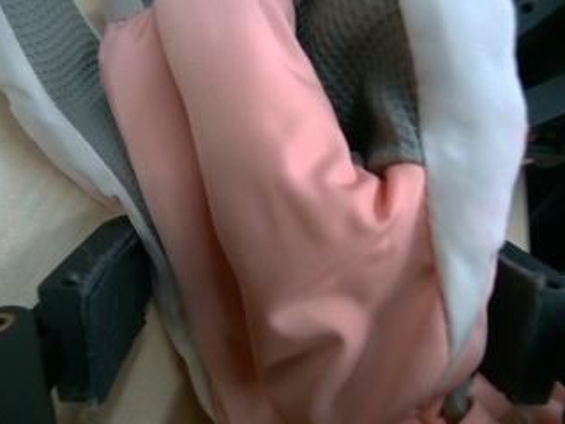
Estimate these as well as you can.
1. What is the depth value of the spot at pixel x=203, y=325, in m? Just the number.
0.078
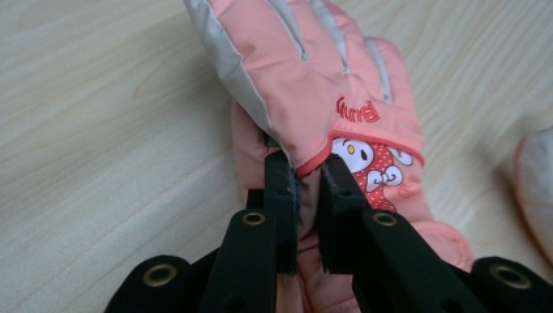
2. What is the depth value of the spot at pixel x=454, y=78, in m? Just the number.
0.185
